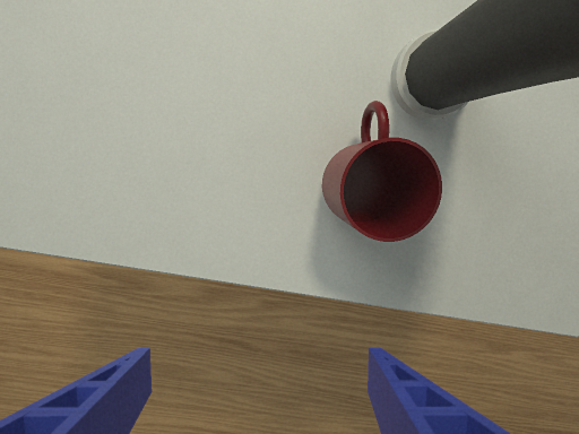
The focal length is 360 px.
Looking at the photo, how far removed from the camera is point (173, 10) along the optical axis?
0.37 m

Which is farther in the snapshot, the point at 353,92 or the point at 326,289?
the point at 326,289

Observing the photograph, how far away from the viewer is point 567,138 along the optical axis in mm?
420

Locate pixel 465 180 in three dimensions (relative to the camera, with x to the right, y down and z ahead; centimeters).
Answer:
(20.2, -4.2, 41.8)

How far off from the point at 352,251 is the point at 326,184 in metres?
0.09

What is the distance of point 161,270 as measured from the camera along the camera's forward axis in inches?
16.06

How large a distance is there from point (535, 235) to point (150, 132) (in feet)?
1.50

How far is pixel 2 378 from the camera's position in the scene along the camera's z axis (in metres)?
1.24

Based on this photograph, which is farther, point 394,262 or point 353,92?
point 394,262

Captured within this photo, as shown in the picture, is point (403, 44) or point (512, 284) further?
point (512, 284)

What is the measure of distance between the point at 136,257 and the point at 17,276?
1078mm

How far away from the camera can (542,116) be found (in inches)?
16.31

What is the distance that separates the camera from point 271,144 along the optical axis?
397mm

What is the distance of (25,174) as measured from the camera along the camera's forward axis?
38.3 cm

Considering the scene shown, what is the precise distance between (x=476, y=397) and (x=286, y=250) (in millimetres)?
1364

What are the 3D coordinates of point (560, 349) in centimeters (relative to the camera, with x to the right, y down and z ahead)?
(102.4, 50.2, 137.9)

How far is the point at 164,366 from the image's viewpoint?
1274 mm

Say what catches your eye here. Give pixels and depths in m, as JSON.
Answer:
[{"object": "mug", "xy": [382, 183], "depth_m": 0.408}]
